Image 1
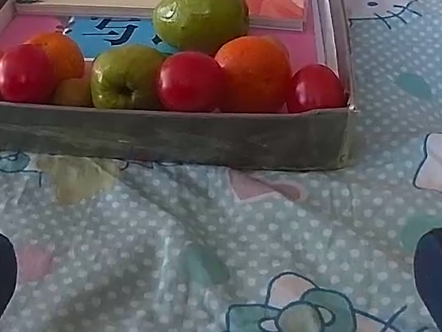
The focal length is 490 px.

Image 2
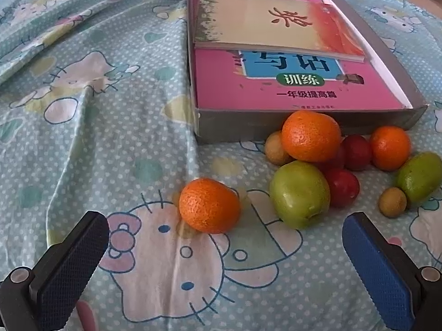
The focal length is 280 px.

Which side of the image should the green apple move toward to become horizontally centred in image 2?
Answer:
left
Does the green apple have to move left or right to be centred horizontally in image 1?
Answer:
right
